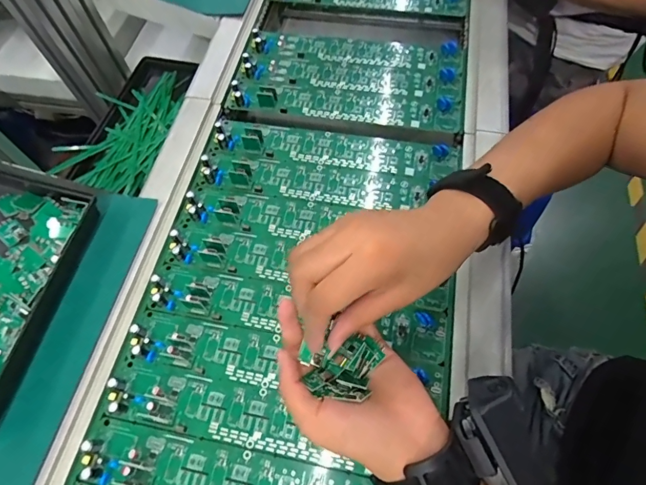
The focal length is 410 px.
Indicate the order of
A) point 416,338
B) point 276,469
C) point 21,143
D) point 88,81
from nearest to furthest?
point 276,469 < point 416,338 < point 88,81 < point 21,143

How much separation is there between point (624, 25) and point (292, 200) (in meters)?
0.65

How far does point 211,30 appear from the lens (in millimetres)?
593

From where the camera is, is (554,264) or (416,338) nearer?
(416,338)

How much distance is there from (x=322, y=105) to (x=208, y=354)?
31.5cm

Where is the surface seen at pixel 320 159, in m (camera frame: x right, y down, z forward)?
(-0.003, -0.093, 0.460)

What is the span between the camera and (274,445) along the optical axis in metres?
0.33

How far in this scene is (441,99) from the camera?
48.2cm

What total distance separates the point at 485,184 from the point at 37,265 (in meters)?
0.40

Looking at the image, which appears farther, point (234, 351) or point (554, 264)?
point (554, 264)

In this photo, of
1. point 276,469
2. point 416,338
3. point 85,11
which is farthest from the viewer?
point 85,11

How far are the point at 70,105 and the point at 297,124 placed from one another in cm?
51.4

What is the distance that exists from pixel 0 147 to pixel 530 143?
551 mm

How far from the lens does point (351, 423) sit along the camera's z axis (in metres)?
0.25

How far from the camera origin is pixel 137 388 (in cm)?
35.4

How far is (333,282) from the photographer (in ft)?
0.77

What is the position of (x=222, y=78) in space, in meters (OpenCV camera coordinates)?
(-0.125, -0.204, 0.508)

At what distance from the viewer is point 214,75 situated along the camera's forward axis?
512mm

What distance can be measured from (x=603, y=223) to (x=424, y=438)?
431 millimetres

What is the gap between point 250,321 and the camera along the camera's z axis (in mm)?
379

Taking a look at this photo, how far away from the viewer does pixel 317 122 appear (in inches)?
19.24

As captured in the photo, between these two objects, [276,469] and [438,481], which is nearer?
[438,481]

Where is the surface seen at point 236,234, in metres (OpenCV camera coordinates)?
(-0.089, -0.009, 0.419)
